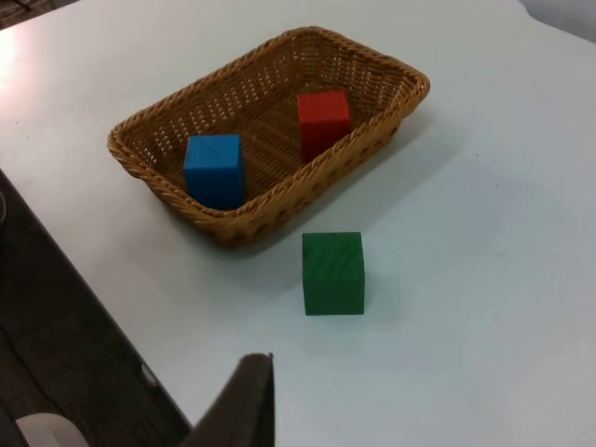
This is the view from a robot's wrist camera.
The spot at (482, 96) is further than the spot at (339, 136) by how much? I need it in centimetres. 10.0 centimetres
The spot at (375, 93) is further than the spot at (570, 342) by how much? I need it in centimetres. 19.0 centimetres
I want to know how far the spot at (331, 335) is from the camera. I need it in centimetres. 45.6 centimetres
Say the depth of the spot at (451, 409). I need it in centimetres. 41.0 centimetres
